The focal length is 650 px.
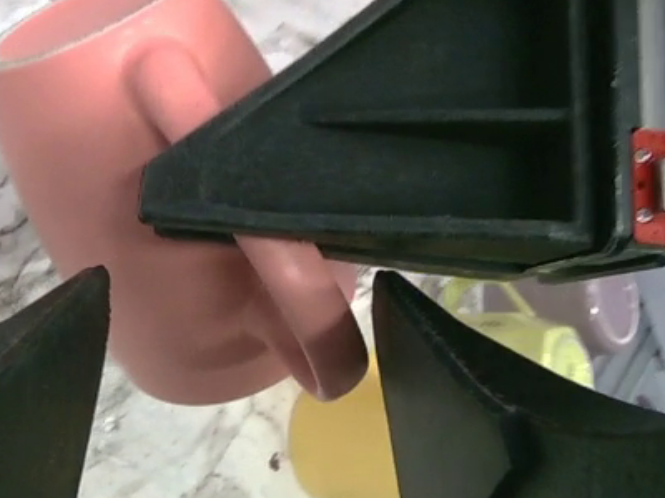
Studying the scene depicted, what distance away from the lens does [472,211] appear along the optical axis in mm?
126

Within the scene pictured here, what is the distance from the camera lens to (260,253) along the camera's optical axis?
0.414ft

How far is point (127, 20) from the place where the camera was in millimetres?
133

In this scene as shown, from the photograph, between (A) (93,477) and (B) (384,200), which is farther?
(A) (93,477)

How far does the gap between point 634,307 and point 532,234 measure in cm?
46.7

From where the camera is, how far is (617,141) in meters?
0.11

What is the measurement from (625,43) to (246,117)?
0.225 ft

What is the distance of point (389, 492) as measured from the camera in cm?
34.6

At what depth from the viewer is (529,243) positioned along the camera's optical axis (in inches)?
4.51

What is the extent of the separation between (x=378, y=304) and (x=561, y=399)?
0.07 metres

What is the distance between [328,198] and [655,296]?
2.332 feet

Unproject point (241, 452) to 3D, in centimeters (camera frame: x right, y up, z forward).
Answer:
(-5.0, -11.1, 36.1)

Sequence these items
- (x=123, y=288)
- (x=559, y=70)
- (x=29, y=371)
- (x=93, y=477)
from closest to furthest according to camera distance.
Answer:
(x=29, y=371) < (x=559, y=70) < (x=123, y=288) < (x=93, y=477)

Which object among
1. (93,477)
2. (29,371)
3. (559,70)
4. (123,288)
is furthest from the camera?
(93,477)

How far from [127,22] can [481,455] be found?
0.357 ft

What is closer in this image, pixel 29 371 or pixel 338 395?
pixel 29 371

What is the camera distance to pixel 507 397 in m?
0.08

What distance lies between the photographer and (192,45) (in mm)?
142

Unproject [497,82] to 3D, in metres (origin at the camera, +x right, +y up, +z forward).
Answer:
(0.033, 0.033, 0.131)

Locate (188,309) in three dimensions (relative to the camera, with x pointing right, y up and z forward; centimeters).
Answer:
(-3.4, -1.4, 15.3)

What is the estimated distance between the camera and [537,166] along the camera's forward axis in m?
0.12

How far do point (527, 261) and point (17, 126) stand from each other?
0.11m
